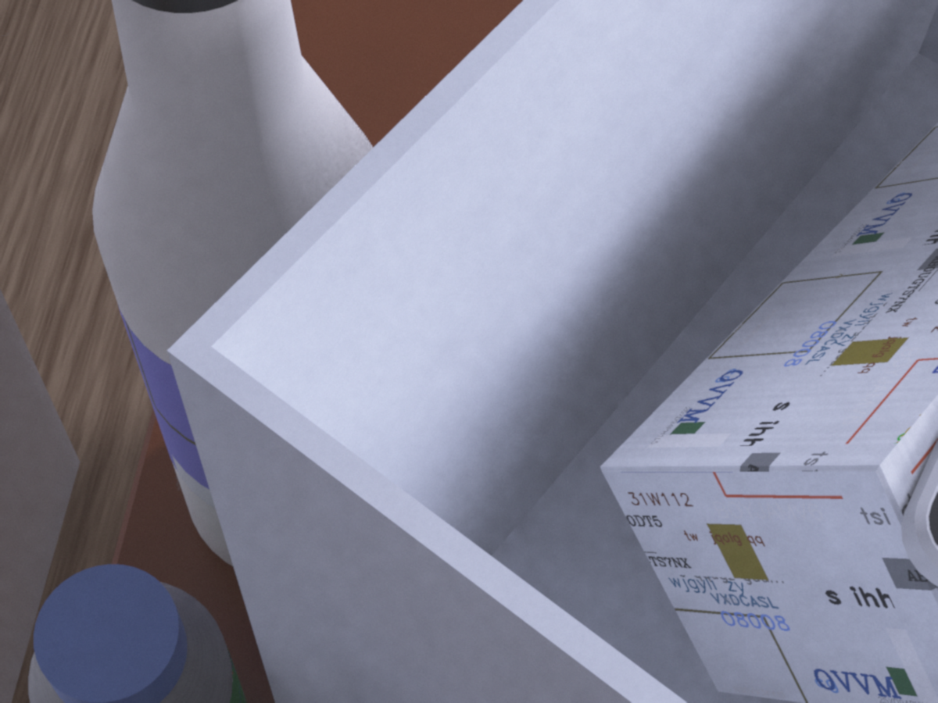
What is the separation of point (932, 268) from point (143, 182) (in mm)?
173

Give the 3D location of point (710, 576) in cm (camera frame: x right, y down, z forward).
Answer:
(5.1, 4.8, 35.3)

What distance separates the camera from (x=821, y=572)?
32.9cm

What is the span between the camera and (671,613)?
0.439 m

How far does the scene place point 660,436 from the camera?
1.171ft

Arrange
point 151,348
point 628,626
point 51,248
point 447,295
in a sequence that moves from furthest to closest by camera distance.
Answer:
point 51,248 > point 628,626 > point 151,348 > point 447,295

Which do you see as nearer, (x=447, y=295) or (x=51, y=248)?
(x=447, y=295)

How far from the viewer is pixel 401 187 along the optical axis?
251 mm

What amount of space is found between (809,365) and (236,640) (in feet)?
0.572

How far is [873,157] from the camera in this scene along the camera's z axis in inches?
20.11

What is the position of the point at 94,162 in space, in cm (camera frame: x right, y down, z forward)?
(-33.6, -17.1, 149.3)

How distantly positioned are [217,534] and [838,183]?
0.217 metres

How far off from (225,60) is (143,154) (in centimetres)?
3.5

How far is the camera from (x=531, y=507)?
1.485 ft

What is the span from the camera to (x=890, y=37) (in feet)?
1.580

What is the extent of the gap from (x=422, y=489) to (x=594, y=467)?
113 millimetres

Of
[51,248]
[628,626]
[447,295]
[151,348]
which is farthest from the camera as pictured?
[51,248]

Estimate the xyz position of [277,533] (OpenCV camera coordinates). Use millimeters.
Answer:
(-30, 29, 262)

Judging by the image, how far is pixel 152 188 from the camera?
12.07 inches

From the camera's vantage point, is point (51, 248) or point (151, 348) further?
point (51, 248)

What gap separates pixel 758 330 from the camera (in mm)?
381

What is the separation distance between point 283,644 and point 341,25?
0.887 feet
